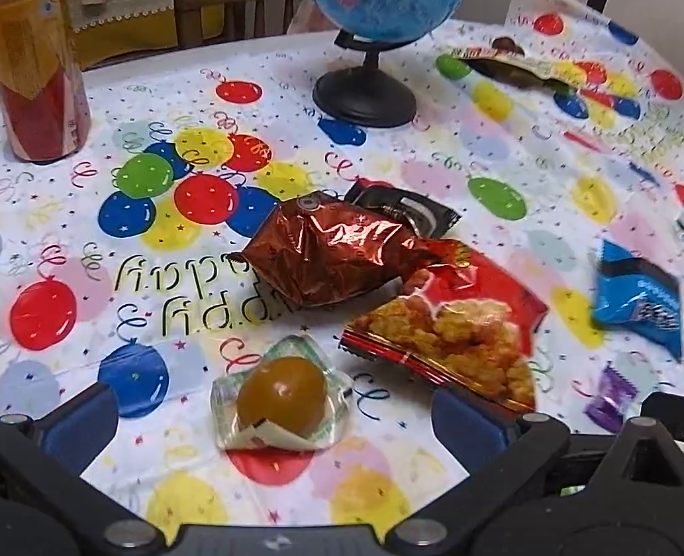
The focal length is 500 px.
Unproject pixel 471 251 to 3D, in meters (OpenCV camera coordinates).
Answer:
(0.067, -0.013, 0.251)

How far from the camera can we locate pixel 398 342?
0.771 feet

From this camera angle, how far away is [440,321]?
0.227 metres

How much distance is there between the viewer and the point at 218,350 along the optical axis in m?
0.255

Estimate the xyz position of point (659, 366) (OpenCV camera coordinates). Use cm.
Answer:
(22.3, 6.1, 29.0)

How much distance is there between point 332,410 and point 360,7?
28.1 cm

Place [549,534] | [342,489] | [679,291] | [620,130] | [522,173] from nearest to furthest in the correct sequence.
1. [549,534]
2. [342,489]
3. [679,291]
4. [522,173]
5. [620,130]

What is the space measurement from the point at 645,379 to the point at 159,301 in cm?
31.2

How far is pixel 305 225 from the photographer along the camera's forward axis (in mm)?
244

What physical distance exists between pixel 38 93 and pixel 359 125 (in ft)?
0.866

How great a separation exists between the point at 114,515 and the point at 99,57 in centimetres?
196.8

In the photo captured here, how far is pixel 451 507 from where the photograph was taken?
6.9cm

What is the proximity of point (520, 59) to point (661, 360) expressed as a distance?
37.8 cm

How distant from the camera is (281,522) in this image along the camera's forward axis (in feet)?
0.663

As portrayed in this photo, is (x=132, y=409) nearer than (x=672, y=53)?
Yes

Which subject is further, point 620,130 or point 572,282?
point 620,130

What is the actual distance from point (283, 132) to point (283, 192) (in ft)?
0.253

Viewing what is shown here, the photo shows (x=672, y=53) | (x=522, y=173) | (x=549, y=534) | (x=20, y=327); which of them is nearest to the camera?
(x=549, y=534)

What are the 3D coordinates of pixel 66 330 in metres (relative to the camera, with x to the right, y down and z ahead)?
(-0.152, 0.030, 0.244)

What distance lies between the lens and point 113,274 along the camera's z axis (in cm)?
27.6

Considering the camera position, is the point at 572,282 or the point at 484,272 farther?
the point at 572,282

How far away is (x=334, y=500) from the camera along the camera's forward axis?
21.2 cm

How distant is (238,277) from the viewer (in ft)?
0.946
